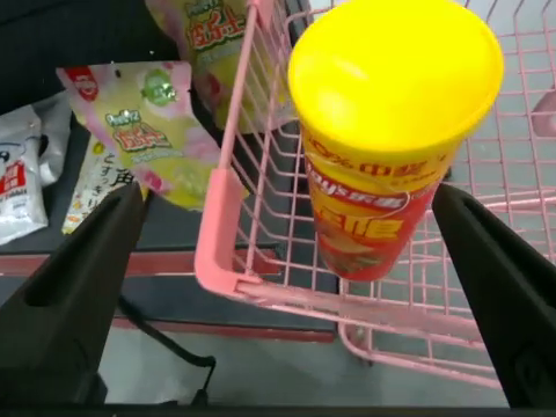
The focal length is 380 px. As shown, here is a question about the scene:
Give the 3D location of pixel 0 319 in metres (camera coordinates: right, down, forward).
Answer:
(-0.053, 0.021, 0.069)

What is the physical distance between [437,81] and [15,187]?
646 millimetres

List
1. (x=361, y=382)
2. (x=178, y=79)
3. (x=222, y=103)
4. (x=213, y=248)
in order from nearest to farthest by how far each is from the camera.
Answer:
1. (x=213, y=248)
2. (x=178, y=79)
3. (x=222, y=103)
4. (x=361, y=382)

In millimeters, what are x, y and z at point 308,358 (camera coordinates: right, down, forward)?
(68, 345, 880)

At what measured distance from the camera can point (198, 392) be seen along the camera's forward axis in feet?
2.947

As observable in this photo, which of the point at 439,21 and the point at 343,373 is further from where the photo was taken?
the point at 343,373

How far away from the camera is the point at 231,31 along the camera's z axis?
42.0 cm

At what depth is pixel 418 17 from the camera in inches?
5.30

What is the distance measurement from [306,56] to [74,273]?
104 millimetres

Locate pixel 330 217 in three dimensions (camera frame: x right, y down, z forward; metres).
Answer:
(0.027, 0.005, 0.200)

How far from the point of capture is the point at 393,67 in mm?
129

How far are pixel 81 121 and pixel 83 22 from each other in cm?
19.9

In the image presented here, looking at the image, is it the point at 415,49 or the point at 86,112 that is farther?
the point at 86,112

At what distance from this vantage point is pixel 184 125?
0.357 m

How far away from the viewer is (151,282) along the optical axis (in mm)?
949

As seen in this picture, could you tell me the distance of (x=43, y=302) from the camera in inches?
3.06

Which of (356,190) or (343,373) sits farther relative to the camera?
(343,373)

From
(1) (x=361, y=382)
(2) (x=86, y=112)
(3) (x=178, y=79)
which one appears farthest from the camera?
(1) (x=361, y=382)

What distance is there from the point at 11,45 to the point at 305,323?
2.353ft

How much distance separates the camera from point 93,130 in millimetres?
416

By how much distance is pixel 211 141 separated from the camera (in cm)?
38.2

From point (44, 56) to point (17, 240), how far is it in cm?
29.4

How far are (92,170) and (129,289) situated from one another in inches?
19.76
